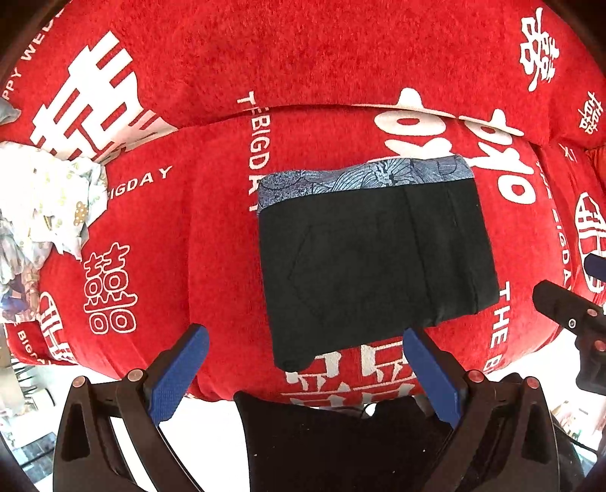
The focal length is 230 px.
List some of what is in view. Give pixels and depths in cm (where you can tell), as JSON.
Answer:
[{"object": "blue patterned band", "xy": [363, 176]}, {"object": "red sofa cover", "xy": [212, 234], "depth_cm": 34.9}, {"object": "crumpled pale printed cloth", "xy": [49, 204]}]

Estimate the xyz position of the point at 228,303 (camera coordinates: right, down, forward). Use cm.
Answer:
(-11.1, 6.7, 33.0)

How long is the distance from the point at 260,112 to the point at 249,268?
0.28 meters

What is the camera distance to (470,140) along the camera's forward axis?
31.0cm

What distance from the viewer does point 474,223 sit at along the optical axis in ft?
0.73

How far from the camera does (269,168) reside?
34.7 centimetres

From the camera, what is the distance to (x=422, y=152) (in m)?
0.32

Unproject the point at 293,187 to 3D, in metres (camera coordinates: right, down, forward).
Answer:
(-0.010, -0.076, 0.244)

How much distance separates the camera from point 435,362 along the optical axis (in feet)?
0.25

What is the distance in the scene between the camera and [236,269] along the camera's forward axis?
0.34 m

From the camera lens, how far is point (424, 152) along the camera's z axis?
31.9 cm

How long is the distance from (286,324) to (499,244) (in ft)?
1.16

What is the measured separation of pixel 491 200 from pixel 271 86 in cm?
40.8

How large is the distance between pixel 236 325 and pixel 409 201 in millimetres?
285

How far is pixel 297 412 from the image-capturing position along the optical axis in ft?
0.98

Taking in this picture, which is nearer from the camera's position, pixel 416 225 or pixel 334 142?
pixel 416 225

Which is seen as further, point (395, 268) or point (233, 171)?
point (233, 171)
